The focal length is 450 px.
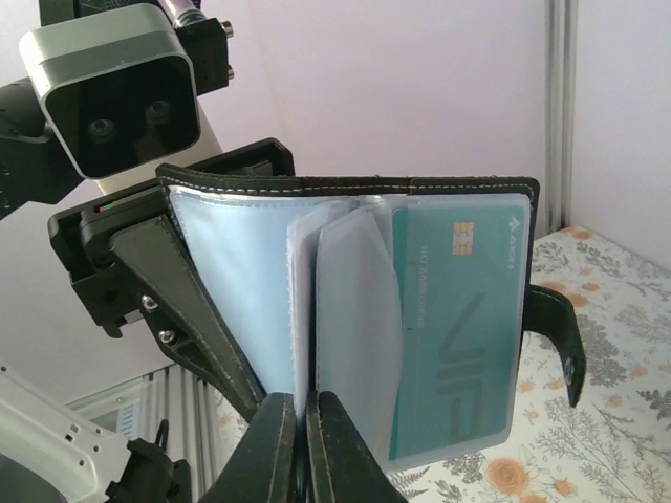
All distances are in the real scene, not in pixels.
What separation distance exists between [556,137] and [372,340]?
803 mm

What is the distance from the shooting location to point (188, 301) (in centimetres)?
14.0

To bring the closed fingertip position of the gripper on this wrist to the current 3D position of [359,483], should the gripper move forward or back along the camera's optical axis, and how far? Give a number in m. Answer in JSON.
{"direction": "back", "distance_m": 0.037}

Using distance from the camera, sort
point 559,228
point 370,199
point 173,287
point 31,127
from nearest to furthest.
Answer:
point 370,199 < point 173,287 < point 31,127 < point 559,228

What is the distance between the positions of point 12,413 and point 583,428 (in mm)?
594

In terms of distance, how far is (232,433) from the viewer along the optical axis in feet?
2.085

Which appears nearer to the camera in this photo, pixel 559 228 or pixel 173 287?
pixel 173 287

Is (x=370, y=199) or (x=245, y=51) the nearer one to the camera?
(x=370, y=199)

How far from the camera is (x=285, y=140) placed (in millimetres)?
658

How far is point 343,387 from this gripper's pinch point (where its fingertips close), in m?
0.010

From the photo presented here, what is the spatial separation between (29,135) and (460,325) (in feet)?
0.736

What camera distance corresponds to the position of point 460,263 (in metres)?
0.108

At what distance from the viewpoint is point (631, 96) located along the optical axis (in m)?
0.654

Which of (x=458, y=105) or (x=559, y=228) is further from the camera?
(x=559, y=228)

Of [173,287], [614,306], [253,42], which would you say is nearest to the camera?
[173,287]

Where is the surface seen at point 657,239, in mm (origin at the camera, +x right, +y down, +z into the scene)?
(477, -18, 707)

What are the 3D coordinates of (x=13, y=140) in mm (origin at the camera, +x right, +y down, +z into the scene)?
(-158, -54, 207)

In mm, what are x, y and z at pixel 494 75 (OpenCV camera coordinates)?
(242, -270, 714)

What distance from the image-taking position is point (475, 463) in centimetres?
52.7

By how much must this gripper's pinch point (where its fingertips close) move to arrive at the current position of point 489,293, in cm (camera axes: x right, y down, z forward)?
(4.3, -2.4, 1.7)

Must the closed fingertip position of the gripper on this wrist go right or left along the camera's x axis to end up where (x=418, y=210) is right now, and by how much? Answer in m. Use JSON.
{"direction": "right", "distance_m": 0.024}

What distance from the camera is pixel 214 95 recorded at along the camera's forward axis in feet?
1.964

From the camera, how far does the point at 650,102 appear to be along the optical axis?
2.076ft

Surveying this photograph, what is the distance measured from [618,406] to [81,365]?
30.64 inches

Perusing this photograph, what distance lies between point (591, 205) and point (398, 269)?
825mm

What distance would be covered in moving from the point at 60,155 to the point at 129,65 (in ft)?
0.425

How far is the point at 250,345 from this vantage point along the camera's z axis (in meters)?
0.119
